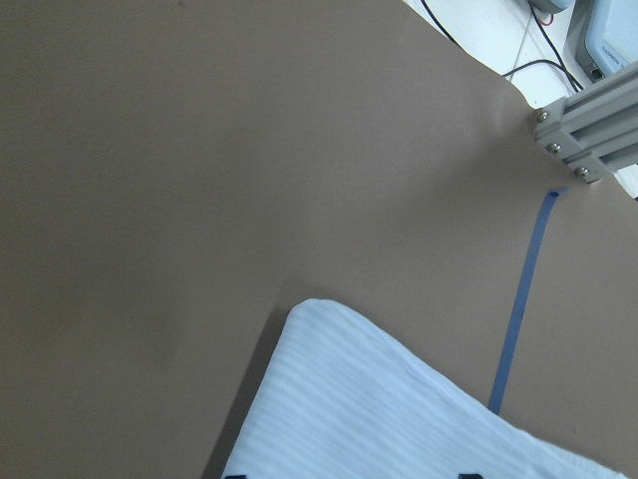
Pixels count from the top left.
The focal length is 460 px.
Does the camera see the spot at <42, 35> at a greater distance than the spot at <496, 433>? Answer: No.
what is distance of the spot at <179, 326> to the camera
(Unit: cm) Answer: About 21.8 cm.
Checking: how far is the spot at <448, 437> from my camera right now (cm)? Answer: About 26.9 cm.
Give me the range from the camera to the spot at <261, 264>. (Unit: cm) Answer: About 24.3 cm.
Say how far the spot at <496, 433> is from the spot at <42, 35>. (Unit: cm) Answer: About 32.5 cm.
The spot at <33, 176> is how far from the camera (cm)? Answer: About 20.5 cm.
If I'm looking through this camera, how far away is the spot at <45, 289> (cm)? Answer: About 19.8 cm.
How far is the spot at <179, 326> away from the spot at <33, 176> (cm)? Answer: About 9.3 cm.
